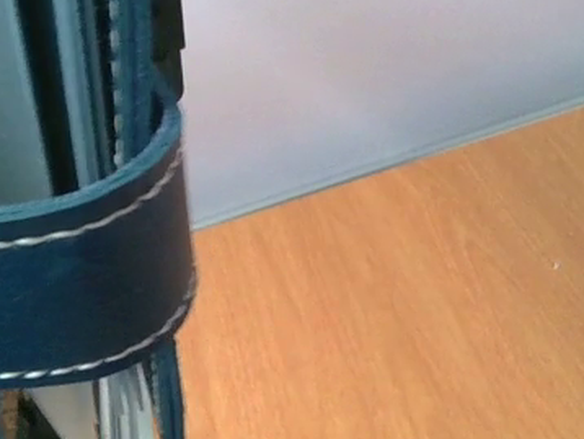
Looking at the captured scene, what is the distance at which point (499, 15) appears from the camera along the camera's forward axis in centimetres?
74.7

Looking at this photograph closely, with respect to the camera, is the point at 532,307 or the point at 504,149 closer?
the point at 532,307

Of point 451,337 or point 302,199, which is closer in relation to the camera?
point 451,337

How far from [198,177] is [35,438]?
0.379m

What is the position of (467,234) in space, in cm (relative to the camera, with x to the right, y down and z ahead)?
(17.0, 1.5, 65.9)

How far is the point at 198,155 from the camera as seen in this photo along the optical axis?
760 millimetres

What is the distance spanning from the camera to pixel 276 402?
0.558 meters

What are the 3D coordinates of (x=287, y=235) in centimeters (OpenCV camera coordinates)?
(-0.6, 1.8, 71.0)

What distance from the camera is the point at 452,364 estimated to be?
0.553 meters

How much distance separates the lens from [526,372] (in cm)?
53.6

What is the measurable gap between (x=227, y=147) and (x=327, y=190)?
0.416 feet

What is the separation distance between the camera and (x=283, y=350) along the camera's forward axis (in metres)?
0.597

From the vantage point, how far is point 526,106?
32.70 inches

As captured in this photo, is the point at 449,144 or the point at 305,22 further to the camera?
the point at 449,144

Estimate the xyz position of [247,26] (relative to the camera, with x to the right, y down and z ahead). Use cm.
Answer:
(-4.8, -20.0, 68.0)

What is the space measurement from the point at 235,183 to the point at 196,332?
0.226 meters

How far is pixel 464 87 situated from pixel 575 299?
31.0 centimetres

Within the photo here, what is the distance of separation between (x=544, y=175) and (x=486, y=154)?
0.223ft

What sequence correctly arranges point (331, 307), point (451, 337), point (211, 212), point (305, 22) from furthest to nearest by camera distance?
point (211, 212) > point (305, 22) > point (331, 307) > point (451, 337)

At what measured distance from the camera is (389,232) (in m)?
0.682

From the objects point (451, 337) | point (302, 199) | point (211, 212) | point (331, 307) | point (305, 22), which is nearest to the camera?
point (451, 337)

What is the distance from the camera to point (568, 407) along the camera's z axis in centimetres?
50.9

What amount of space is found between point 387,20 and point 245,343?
1.232 feet
